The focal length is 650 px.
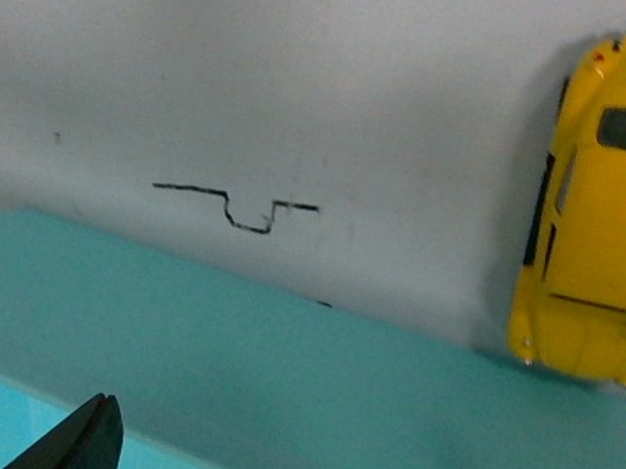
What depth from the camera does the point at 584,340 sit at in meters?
0.19

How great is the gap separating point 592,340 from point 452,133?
78 mm

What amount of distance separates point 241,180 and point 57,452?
0.17 meters

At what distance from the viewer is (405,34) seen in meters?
0.21

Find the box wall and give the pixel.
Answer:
(280, 385)

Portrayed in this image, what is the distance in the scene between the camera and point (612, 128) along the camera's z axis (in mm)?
167

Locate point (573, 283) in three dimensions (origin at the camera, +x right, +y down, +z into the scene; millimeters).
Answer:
(73, 14, 181)

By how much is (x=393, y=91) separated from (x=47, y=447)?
0.539 feet

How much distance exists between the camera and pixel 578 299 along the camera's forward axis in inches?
7.21

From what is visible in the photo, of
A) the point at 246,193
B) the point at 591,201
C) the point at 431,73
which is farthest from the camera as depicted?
the point at 246,193

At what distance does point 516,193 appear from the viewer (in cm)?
21.3

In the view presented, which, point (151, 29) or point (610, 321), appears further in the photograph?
point (151, 29)

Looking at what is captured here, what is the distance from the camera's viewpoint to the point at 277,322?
23.3 centimetres

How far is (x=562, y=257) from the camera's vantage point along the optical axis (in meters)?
0.18

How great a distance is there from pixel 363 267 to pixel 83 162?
0.420 feet

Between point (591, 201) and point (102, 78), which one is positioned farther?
point (102, 78)

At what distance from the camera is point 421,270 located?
0.24 metres

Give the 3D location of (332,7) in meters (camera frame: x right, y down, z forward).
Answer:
(0.006, -0.074, 0.214)
